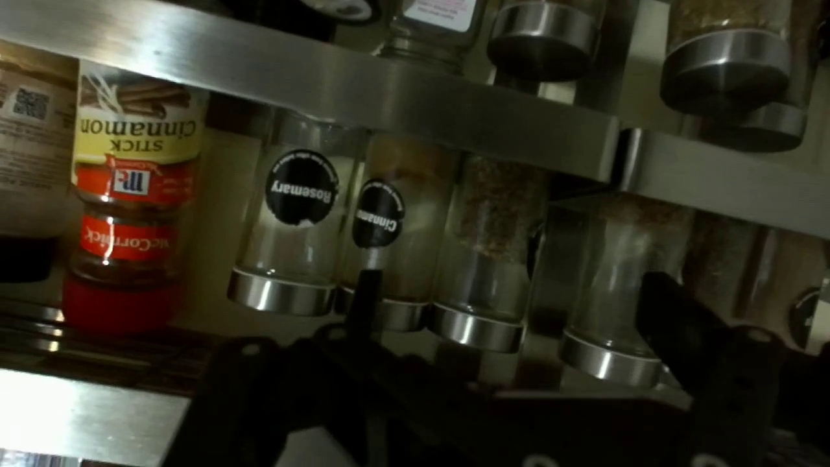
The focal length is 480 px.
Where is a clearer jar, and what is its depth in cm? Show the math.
Location: (500, 200)
Opposite edges: (447, 229), (527, 245)
Size in pixels = sqrt((527 - 447)^2 + (245 - 229)^2) = 82 px
Physical size ≈ 3.7 cm
Depth = focal length * physical size / size in pixels = 480 * 3.7 / 82 = 21.7 cm
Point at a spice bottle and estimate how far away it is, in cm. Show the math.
Location: (286, 261)
Opposite edges: (248, 204), (342, 226)
Size in pixels = sqrt((342 - 248)^2 + (226 - 204)^2) = 97 px
Physical size ≈ 3.9 cm
Depth = focal length * physical size / size in pixels = 480 * 3.9 / 97 = 19.3 cm
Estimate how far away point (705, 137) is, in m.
0.25
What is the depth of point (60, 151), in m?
0.20
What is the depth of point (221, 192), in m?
0.24
